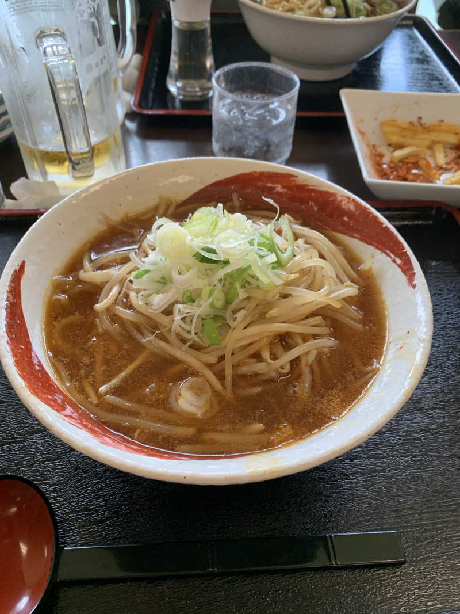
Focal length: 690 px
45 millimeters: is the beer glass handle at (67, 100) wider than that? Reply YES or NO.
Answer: NO
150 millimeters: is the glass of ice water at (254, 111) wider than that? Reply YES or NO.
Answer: NO
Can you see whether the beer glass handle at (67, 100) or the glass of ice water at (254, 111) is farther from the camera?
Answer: glass of ice water
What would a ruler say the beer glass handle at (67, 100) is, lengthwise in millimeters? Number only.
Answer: 109
